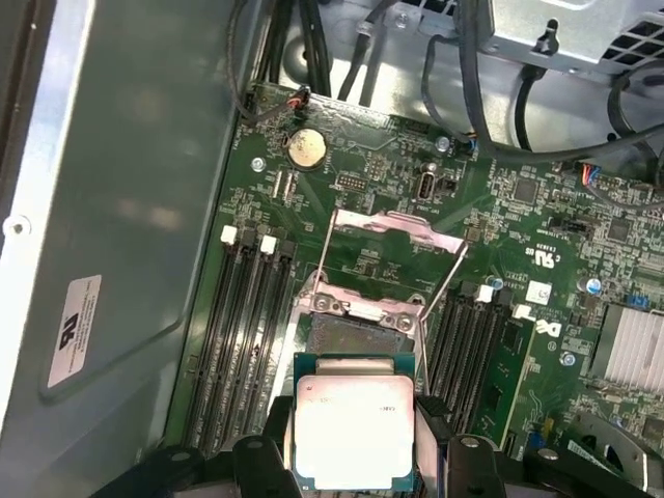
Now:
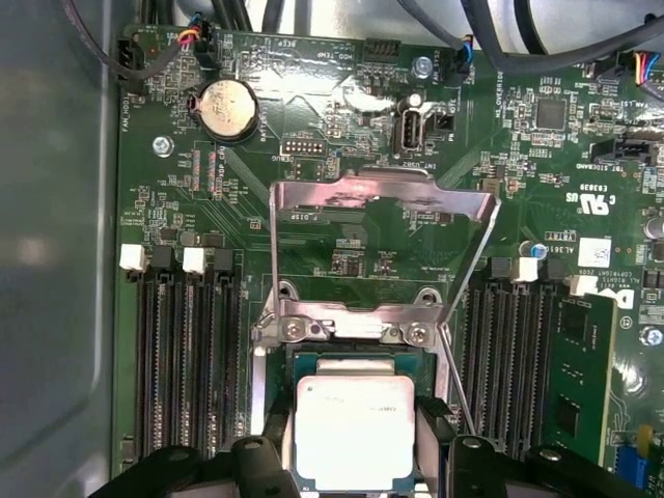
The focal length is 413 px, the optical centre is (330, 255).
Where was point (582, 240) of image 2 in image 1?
[531, 282]
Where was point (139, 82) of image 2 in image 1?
[254, 122]
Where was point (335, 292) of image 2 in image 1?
[354, 283]
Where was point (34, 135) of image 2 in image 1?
[197, 152]
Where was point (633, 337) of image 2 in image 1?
[555, 357]
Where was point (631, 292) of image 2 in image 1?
[559, 325]
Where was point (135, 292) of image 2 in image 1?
[221, 258]
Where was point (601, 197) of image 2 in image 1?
[550, 255]
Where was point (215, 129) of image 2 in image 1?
[296, 160]
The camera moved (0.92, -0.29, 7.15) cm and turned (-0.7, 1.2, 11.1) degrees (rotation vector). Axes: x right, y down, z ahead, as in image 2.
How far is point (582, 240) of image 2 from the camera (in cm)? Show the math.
In image 1: (531, 282)
Lens distortion: small
Corrected for the turn = (531, 282) rotated by (0.7, -1.2, -11.1) degrees = (521, 239)
Disparity in x = 521 - 582 = -61 px
Pixels from centre = 521 - 330 = 191 px
Depth = (focal length · move right - pixels from centre · move ahead) / disparity = (413 · 0.92 - 191 · 7.15) / (-61) = (379.96 - 1365.65) / (-61) = -985.69 / (-61) = 16.2 cm
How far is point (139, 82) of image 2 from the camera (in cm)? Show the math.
In image 1: (254, 122)
Lens distortion: small
Corrected for the turn = (254, 122) rotated by (0.7, -1.2, -11.1) degrees = (220, 134)
Disparity in x = 220 - 139 = 81 px
Pixels from centre = 220 - 330 = -110 px
Depth = (focal length · move right - pixels from centre · move ahead) / disparity = (413 · 0.92 - (-110) · 7.15) / 81 = (379.96 - (-786.5)) / 81 = 1166.46 / 81 = 14.4 cm
